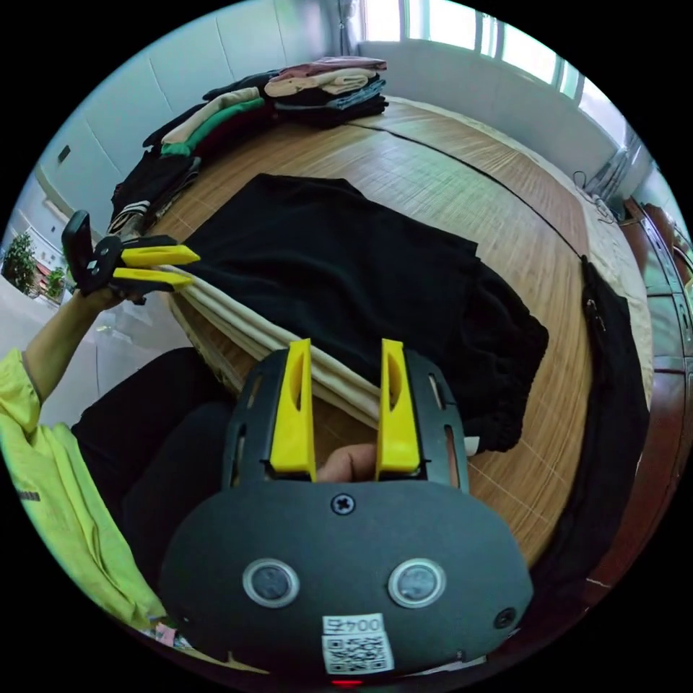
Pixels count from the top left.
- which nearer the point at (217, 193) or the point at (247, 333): point at (247, 333)
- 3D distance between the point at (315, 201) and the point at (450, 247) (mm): 281
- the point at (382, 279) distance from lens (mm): 302
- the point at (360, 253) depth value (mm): 316
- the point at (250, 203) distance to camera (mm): 363
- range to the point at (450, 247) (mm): 305
